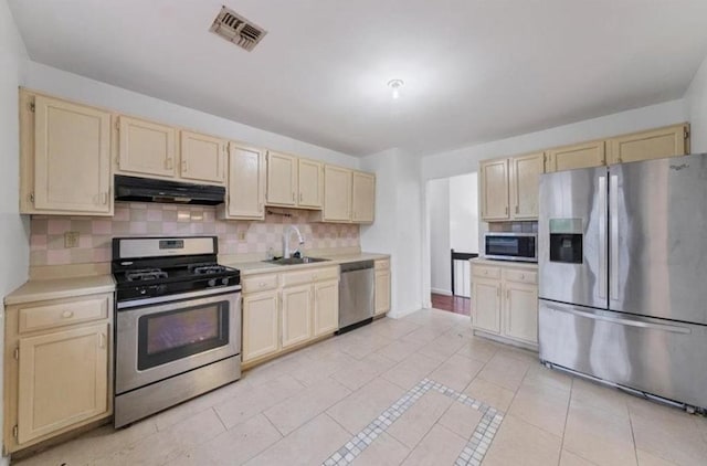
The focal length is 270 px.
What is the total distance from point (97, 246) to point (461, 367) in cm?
342

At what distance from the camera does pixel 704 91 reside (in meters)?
2.05

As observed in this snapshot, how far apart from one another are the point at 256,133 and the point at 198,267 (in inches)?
69.5

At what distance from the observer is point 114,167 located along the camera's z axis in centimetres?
205

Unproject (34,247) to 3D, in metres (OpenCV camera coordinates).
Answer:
(-2.34, 0.11, 1.97)

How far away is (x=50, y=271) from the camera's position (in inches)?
79.2

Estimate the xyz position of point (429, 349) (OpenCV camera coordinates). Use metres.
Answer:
(0.85, 1.31, 3.00)

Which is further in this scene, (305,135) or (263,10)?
(305,135)

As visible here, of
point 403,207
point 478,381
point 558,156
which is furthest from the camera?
point 403,207

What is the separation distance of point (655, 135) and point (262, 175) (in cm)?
384

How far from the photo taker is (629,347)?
86.0 inches

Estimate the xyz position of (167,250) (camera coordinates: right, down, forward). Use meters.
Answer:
(-1.72, 0.16, 2.47)

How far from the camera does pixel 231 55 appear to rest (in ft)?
6.39

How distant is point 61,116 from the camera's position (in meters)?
1.84

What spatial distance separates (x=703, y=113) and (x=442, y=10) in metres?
2.34

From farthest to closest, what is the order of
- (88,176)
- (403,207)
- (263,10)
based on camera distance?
(403,207) → (88,176) → (263,10)

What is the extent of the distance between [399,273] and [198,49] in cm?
347

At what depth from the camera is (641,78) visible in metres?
2.23

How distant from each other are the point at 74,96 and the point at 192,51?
1167mm

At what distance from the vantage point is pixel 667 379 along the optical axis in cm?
203

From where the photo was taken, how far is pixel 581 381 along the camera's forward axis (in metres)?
2.39

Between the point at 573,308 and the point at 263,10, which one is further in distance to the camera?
the point at 573,308

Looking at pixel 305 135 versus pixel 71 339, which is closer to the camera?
pixel 71 339
